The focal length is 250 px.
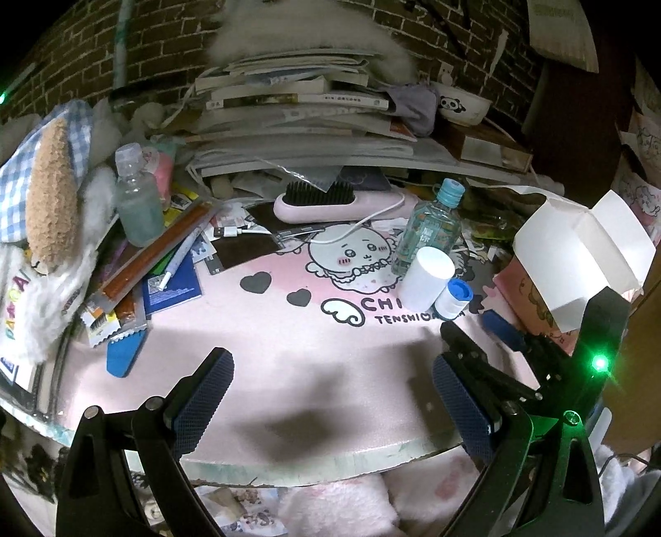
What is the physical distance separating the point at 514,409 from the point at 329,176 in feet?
0.91

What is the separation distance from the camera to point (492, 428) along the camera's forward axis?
58 mm

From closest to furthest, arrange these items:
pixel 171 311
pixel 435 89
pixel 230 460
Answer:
pixel 230 460 → pixel 171 311 → pixel 435 89

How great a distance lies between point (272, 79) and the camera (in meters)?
0.23

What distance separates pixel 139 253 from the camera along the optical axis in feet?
0.66

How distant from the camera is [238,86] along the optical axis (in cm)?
26.0

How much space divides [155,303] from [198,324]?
0.163 ft

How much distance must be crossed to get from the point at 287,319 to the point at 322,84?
296mm

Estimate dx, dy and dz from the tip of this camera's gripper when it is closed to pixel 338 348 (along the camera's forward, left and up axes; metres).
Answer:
(0.069, -0.007, -0.019)

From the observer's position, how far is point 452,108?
0.30 m

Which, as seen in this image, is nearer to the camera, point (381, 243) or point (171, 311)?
point (171, 311)

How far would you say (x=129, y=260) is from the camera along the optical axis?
19.4 centimetres

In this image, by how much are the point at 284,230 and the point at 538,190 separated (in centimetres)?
30.9

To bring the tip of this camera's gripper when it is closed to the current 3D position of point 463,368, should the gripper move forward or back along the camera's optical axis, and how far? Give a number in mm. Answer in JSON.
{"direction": "back", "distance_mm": 42}

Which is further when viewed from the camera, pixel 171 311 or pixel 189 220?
pixel 189 220

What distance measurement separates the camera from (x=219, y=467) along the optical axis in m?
0.12

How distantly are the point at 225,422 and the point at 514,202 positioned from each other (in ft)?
1.68

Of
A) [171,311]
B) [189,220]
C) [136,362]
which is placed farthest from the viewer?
[189,220]

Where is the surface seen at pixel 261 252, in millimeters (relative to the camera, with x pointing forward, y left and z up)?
(253, 71, 30)

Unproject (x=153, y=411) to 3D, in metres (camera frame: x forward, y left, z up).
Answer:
(0.061, 0.058, -0.043)

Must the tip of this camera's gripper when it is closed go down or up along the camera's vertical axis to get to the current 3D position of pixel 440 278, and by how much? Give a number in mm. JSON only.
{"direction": "up", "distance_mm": 38}

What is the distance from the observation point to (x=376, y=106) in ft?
0.93

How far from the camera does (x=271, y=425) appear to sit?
151mm

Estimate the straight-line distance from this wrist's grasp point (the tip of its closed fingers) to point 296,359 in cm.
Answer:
6.7

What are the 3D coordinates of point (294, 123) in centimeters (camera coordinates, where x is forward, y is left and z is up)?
(27.6, 4.5, 20.1)

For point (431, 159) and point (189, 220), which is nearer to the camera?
point (189, 220)

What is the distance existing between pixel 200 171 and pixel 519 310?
437mm
